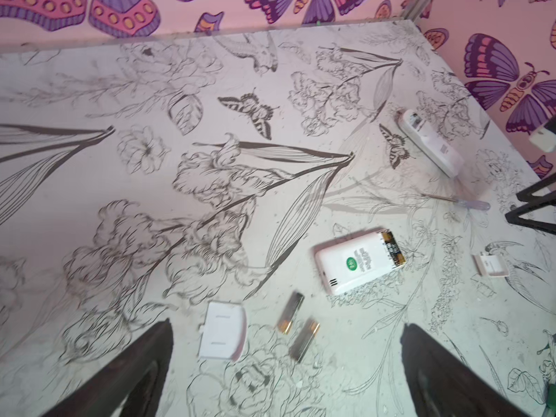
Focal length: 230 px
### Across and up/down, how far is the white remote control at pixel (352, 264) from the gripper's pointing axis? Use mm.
88 millimetres right and 109 millimetres down

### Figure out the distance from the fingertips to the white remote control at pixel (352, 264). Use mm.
219 millimetres

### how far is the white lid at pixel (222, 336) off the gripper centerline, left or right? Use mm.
61 millimetres left

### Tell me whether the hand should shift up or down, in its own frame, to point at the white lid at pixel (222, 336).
down

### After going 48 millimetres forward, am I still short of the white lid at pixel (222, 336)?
yes

